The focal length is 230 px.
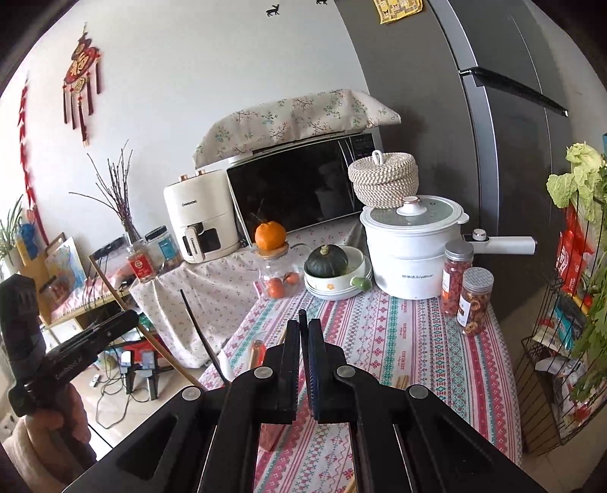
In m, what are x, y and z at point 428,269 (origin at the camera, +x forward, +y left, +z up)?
(0.410, -0.240, -0.005)

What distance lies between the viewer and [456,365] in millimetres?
305

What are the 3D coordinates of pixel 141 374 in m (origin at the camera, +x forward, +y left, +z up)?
(0.736, 0.697, -0.460)

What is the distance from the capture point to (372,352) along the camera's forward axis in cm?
39.6

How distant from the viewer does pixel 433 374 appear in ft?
1.020

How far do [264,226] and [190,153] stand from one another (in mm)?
581

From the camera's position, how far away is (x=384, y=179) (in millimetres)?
436

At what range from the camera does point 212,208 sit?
691 mm

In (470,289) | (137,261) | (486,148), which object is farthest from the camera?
(137,261)

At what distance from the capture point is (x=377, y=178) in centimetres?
44.0

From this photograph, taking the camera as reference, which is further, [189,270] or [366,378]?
[189,270]

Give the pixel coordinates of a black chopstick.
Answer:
(302, 317)

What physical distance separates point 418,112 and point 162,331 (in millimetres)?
1217

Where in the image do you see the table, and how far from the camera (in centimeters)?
(398, 334), 41.2 centimeters

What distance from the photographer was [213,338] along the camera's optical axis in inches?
29.66

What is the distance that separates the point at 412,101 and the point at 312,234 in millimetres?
573

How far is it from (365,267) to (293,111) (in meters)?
0.453

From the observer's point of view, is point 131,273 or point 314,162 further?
point 131,273

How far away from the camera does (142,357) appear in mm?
783
